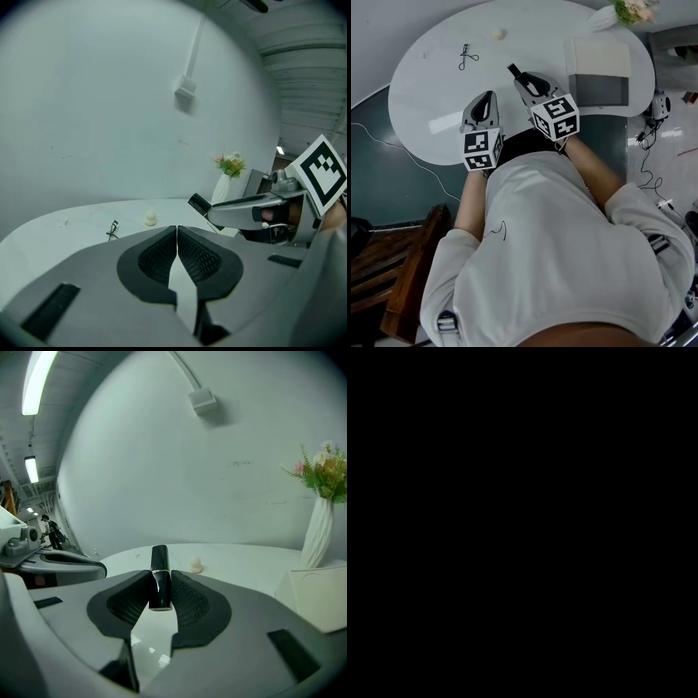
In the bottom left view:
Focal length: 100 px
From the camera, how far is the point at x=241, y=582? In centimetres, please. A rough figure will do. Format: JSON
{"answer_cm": 24}
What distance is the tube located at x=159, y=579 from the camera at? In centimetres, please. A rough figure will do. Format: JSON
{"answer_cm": 10}
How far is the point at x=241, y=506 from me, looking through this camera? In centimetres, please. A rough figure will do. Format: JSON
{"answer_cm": 35}
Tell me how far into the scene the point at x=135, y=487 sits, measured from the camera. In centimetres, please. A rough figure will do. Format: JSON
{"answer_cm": 53}
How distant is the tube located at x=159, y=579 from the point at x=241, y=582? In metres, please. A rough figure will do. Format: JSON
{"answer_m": 0.27}
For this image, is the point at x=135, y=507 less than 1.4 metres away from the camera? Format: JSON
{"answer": true}
